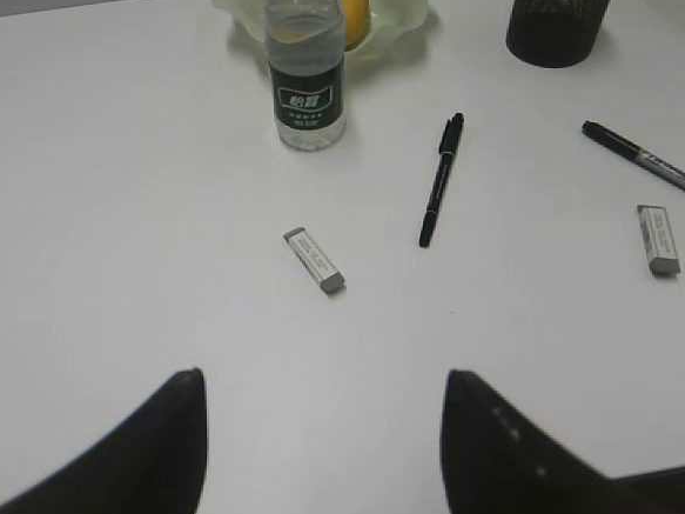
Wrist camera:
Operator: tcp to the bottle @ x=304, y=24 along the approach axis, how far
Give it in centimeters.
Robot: The remaining forward travel before the fingers are even with the bottle @ x=304, y=24 is 33.4 centimeters.
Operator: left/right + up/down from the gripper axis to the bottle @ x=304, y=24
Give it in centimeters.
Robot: To line the gripper up with the bottle @ x=304, y=24 in its own frame, it should move 0.8 centimeters to the left and 7.8 centimeters up.
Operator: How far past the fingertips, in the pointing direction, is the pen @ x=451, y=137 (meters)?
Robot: Moving straight along its axis, the tool tip reaches the level of the pen @ x=451, y=137 after 0.376 meters.
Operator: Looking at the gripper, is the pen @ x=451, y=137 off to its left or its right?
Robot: For alignment with the pen @ x=451, y=137, the direction of travel is right.
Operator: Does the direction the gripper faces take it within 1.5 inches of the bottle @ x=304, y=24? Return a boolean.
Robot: false
